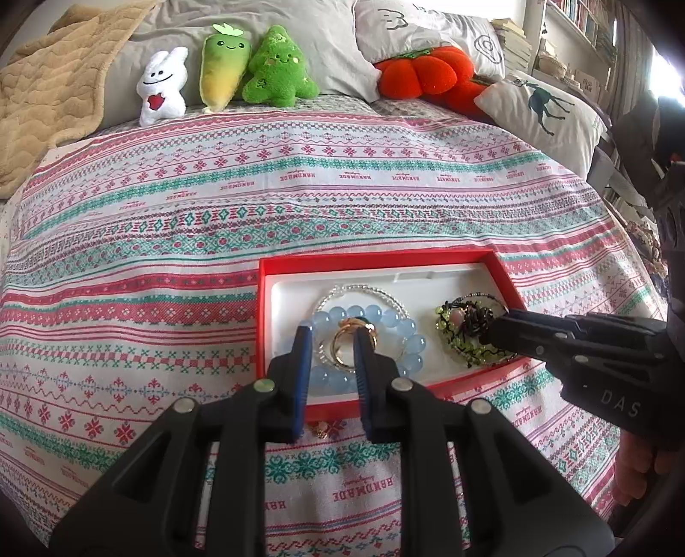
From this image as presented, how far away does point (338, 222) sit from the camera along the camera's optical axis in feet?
0.79

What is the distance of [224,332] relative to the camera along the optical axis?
0.18 meters

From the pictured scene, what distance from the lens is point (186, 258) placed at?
0.20 metres

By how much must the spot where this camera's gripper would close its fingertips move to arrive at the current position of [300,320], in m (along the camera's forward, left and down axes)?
(0.024, 0.018, -0.005)

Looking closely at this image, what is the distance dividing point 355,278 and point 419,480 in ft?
0.45

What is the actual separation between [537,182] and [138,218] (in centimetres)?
57.1

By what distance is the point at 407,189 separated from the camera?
0.32 meters

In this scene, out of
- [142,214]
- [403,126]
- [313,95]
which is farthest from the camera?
[313,95]

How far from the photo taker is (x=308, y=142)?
32.2cm

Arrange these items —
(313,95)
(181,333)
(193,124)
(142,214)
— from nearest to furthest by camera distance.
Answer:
(181,333)
(142,214)
(193,124)
(313,95)

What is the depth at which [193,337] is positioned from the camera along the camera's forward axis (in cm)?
17.3

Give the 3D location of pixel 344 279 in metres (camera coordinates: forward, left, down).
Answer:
(0.173, -0.009, 0.005)

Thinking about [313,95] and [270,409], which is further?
[313,95]

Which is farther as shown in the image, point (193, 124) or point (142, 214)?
point (193, 124)

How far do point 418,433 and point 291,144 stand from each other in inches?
13.30

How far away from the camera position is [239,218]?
230mm

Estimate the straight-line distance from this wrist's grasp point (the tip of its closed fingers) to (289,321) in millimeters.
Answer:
33

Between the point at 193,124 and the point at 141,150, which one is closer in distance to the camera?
the point at 141,150

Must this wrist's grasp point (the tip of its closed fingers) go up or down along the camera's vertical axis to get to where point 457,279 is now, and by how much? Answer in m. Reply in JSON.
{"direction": "up", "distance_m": 0.028}

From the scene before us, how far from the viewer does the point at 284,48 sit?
0.40 m

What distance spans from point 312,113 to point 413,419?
1.388ft

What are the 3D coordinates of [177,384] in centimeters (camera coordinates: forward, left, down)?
(14.4, 10.4, 7.7)

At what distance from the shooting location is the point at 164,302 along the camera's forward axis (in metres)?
0.18

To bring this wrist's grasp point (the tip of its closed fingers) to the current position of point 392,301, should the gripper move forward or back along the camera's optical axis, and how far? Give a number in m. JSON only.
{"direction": "forward", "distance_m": 0.040}

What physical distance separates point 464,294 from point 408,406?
0.13m

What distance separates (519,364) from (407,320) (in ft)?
0.29

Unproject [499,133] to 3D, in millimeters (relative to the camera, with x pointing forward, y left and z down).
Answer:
(354, -301, -245)
